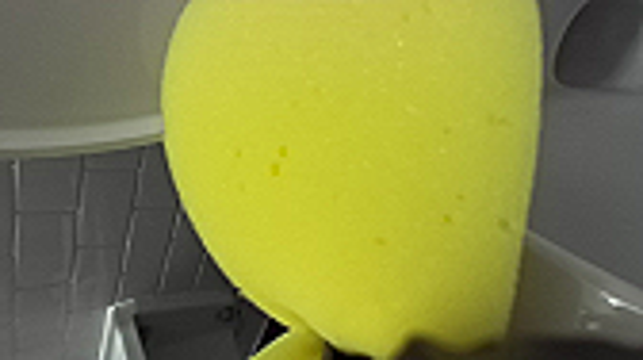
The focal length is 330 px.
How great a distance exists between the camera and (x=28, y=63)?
197 mm

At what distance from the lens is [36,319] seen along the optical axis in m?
0.61

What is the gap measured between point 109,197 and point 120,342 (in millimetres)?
290

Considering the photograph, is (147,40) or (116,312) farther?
(116,312)

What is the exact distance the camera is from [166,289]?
73.9 centimetres

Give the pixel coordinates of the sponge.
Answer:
(365, 162)

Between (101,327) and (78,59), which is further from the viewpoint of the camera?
(101,327)

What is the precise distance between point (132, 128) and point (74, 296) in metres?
0.57

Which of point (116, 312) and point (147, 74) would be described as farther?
point (116, 312)

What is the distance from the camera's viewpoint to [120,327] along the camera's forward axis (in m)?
0.66

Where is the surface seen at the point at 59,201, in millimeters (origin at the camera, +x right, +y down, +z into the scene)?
(-399, 29, 523)

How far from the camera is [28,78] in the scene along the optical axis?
0.654 ft

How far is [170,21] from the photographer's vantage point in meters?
0.22

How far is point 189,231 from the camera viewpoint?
68.9cm

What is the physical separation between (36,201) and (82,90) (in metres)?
0.41

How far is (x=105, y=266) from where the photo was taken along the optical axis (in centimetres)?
62.7

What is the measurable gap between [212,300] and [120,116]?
684 millimetres

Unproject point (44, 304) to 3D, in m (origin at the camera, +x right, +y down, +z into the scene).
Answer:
(-0.486, 0.220, 0.601)
